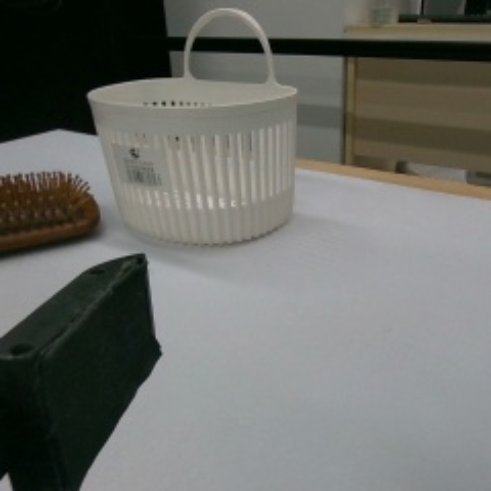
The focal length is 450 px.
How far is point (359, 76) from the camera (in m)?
1.445
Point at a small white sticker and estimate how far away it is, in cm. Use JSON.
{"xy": [142, 168], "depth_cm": 30.2}
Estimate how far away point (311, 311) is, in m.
0.253
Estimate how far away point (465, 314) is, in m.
0.249
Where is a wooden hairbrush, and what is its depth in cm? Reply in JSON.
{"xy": [1, 213], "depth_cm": 31.6}
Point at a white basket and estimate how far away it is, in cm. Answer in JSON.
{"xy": [197, 136], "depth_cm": 28.3}
